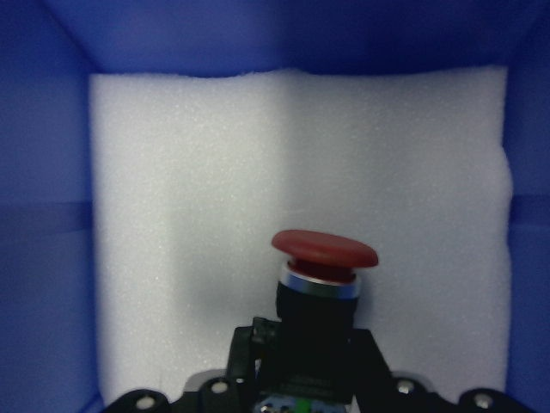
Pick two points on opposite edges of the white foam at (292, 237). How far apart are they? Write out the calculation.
Actual size ≈ 17.0 cm
Edges: (95, 241), (506, 233)
Size in pixels = √((506 - 95)² + (241 - 233)²) = 411 px
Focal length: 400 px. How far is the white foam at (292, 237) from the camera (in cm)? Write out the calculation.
Distance = focal length × actual size / size in pixels = 400 × 17.0 / 411 = 16.5 cm
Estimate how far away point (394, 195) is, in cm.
16.3
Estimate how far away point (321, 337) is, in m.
0.137
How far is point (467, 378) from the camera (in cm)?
16.4
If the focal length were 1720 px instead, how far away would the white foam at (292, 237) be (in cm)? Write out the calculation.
Distance = focal length × actual size / size in pixels = 1720 × 17.0 / 411 = 71.1 cm
